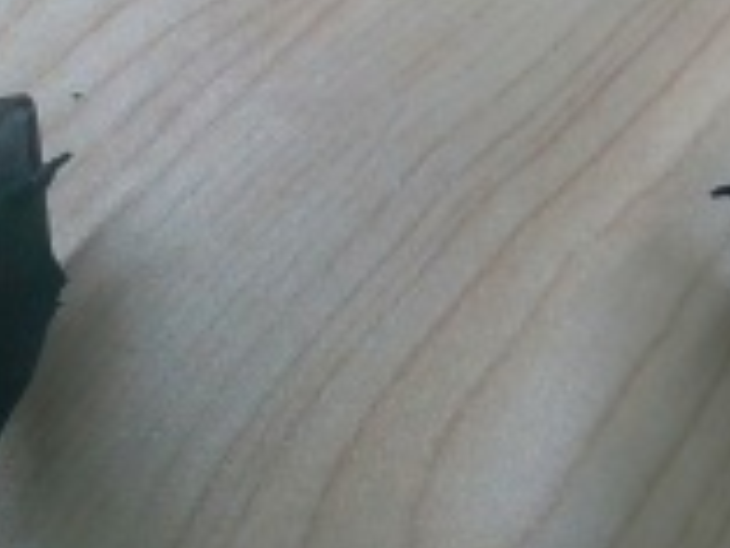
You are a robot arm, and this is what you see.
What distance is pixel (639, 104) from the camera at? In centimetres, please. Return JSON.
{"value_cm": 11.4}

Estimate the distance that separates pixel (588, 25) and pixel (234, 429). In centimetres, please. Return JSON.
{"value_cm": 6.2}

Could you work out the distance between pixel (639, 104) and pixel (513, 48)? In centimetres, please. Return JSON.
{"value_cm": 1.5}

